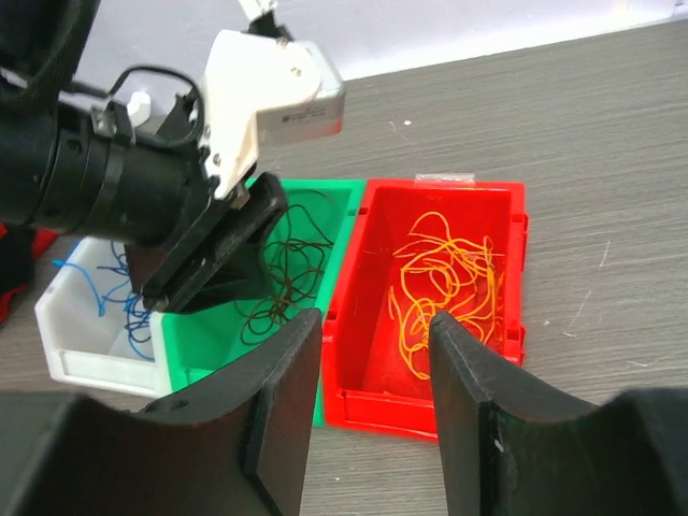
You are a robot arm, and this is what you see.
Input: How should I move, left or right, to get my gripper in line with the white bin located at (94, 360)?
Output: left
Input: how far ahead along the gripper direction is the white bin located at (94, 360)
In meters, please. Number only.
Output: 0.093
